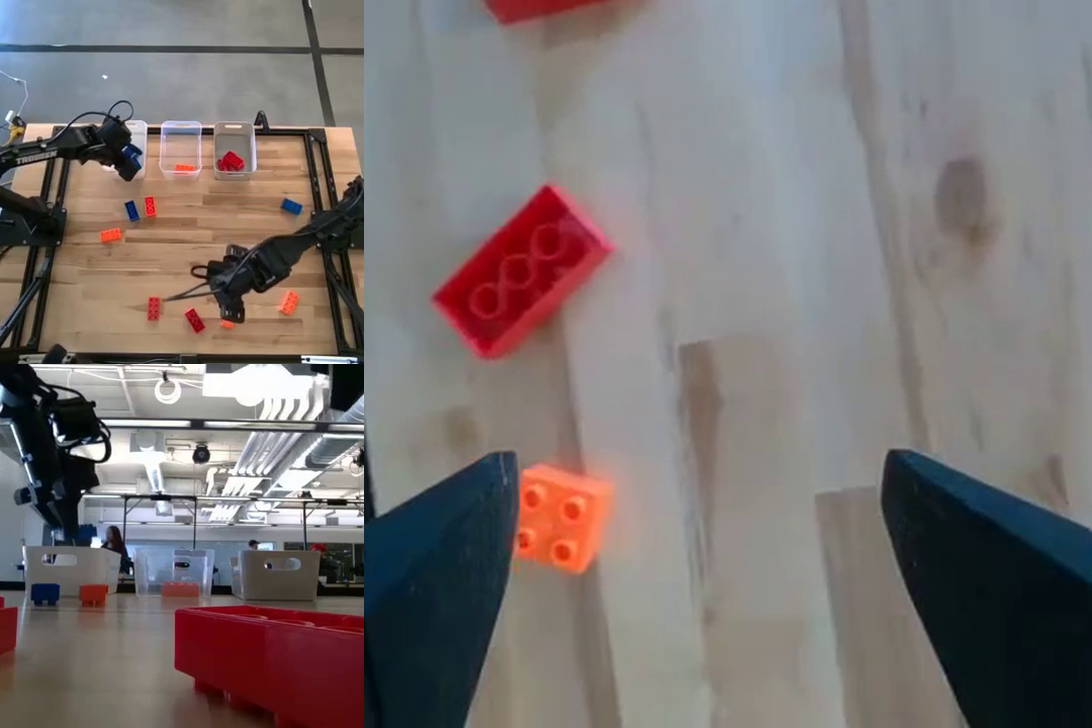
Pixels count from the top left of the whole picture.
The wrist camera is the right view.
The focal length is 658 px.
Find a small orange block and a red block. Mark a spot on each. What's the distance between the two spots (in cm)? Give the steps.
Small orange block: pixel (559, 518), depth ≈ 24.4 cm
Red block: pixel (524, 267), depth ≈ 24.8 cm
Gap across the image ≈ 9.5 cm
Depth gap = 24.8 - 24.4 = 0.4 cm
Distance = sqrt(gap across the image^2 + depth gap^2) = sqrt(9.5^2 + 0.4^2) = 9.5 cm
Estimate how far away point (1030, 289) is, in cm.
23.3
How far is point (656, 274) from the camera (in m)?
0.256
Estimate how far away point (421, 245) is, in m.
0.272
